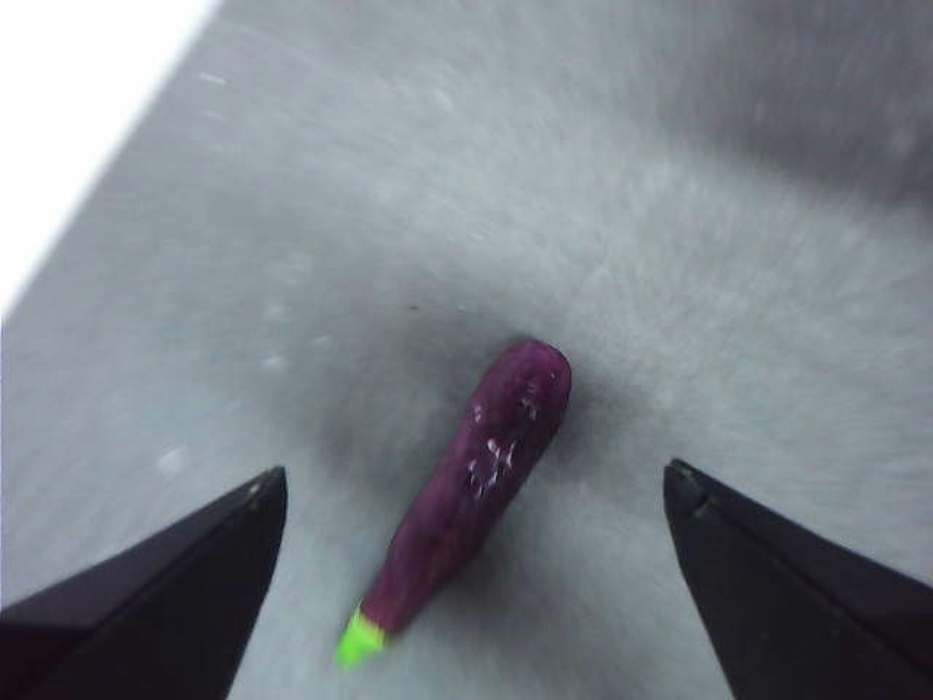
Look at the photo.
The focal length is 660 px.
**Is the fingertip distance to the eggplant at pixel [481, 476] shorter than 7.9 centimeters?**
no

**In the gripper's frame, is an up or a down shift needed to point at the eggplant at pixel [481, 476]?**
down

